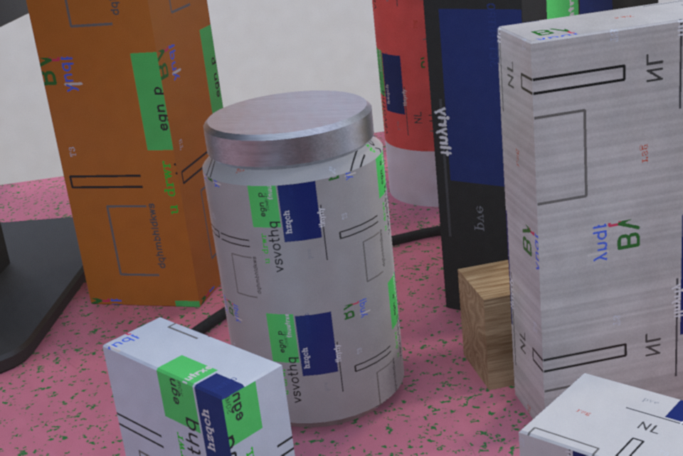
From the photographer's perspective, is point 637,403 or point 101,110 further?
point 101,110

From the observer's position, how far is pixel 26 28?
287.2cm

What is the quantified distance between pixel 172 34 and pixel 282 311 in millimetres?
197

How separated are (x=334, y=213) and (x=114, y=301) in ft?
0.766

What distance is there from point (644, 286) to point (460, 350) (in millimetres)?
120

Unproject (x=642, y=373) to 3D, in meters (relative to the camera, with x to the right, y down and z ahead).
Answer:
(0.127, 0.061, 0.427)

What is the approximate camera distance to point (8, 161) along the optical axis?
2.946 meters

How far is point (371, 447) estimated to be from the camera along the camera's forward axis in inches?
17.16

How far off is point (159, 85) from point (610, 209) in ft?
0.843

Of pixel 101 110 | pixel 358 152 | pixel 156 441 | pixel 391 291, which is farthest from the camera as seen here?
pixel 101 110

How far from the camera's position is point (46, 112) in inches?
116.63

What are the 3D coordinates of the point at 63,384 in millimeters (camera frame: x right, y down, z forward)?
(-142, 80, 518)

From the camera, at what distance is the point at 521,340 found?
43.9 centimetres

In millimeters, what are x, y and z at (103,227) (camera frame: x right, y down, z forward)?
(-137, 0, 585)

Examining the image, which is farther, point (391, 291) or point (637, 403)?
point (391, 291)

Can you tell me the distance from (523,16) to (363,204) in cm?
12.2

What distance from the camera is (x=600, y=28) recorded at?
0.378 metres

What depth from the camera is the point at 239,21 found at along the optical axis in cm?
318.0

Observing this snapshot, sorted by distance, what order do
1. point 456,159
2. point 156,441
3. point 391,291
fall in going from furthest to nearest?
point 456,159 > point 391,291 > point 156,441

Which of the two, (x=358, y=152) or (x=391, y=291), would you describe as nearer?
(x=358, y=152)

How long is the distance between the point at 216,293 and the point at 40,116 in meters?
2.512

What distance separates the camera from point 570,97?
14.90 inches

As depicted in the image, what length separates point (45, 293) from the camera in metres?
0.606
